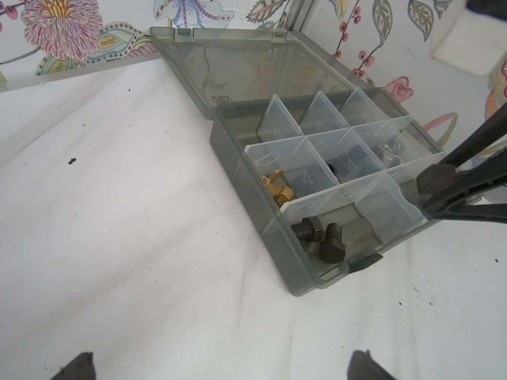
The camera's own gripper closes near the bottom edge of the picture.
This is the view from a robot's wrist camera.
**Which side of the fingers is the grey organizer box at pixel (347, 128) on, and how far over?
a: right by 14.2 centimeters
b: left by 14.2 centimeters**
a

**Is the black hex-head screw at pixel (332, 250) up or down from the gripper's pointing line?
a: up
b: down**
b

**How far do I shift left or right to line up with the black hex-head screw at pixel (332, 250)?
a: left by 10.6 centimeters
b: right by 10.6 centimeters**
b

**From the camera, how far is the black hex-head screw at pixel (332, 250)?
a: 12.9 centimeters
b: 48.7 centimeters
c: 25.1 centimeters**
c

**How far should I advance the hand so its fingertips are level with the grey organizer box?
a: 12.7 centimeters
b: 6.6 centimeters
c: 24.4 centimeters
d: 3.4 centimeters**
c

